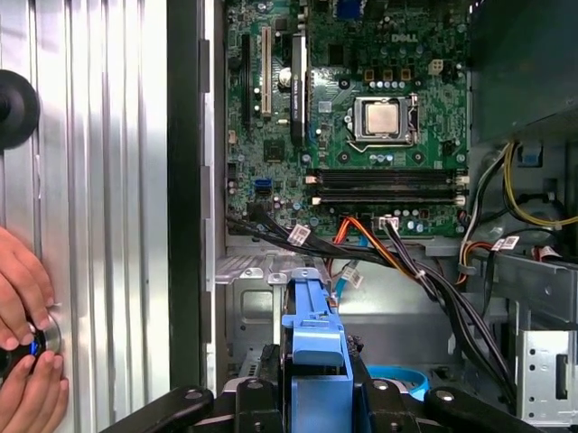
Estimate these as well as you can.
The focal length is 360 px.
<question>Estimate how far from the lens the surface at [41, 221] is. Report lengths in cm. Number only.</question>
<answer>39.1</answer>
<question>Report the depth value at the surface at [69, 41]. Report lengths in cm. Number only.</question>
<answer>38.6</answer>
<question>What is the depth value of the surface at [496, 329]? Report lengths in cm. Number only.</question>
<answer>36.7</answer>
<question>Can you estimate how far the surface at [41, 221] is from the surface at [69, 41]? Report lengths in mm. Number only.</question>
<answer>201</answer>
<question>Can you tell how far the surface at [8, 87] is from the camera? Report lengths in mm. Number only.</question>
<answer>380</answer>
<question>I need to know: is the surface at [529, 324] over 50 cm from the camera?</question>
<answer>No</answer>
